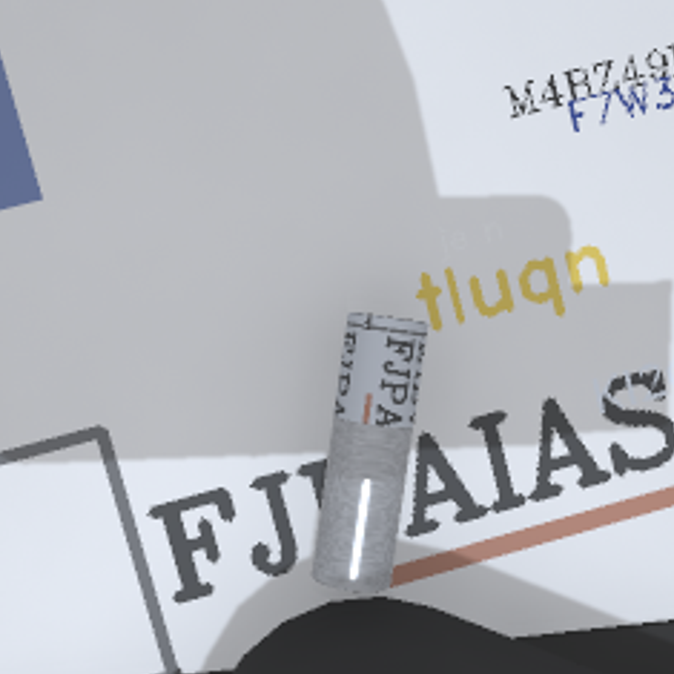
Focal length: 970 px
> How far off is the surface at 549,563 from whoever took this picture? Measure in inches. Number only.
10
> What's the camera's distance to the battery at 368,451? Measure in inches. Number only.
9
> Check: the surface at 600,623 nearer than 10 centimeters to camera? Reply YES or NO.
NO
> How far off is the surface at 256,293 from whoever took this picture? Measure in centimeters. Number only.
26
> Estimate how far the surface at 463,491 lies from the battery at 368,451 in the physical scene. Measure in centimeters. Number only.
4
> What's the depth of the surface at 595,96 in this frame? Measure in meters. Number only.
0.26
